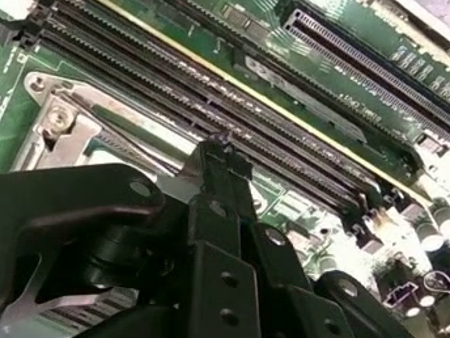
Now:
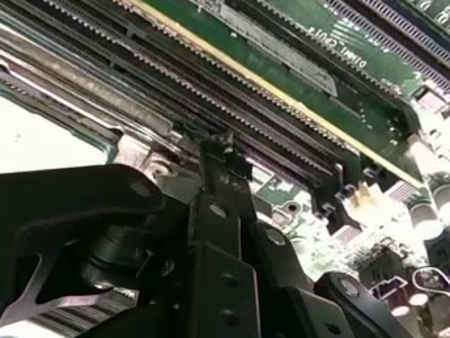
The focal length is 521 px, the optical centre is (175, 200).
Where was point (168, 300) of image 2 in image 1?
on the gripper
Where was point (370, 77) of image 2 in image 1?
[384, 128]
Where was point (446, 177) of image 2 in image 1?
[443, 201]
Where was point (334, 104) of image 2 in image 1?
[365, 148]
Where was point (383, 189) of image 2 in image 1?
[399, 211]
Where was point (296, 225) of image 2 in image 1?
[327, 246]
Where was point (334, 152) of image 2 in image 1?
[358, 185]
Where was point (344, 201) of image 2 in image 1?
[369, 222]
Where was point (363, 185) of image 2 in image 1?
[382, 209]
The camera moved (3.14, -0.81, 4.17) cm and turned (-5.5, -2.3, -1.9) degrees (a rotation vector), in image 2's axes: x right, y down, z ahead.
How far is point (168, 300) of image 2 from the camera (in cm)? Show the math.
Match in image 1: it moves with the camera, so can't triangulate
Estimated depth ≈ 9.8 cm
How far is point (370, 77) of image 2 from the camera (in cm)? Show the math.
Match in image 1: (384, 128)
Lens distortion: small
Corrected for the turn = (384, 128) rotated by (5.5, 2.3, 1.9) degrees = (416, 82)
Shift in x = 416 - 370 = 46 px
Pixels from centre = 416 - 175 = 241 px
Depth = (focal length × move right - pixels from centre × move ahead) / shift = (521 × 3.14 - 241 × 4.17) / 46 = (1635.94 - 1004.97) / 46 = 630.97 / 46 = 13.7 cm
